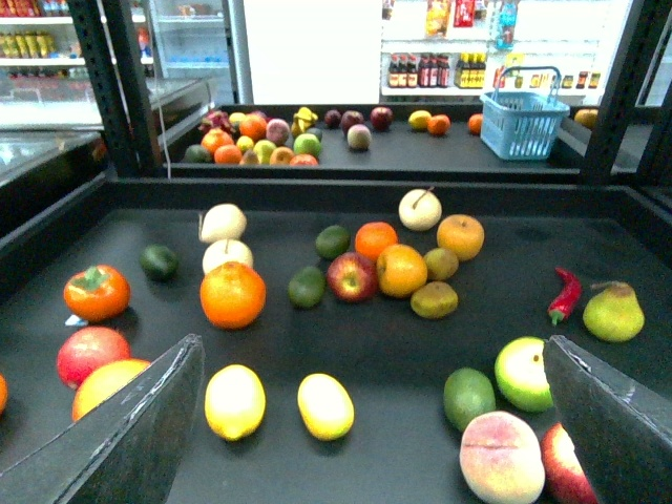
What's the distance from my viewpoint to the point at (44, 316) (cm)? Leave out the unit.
67
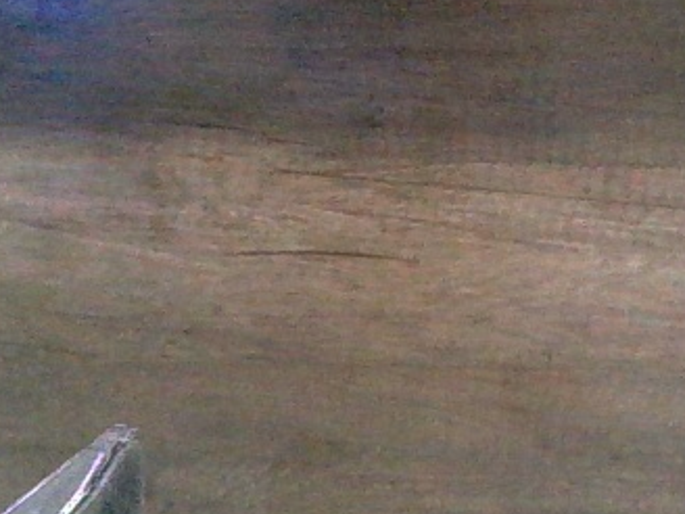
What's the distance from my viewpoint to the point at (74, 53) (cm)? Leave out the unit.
36
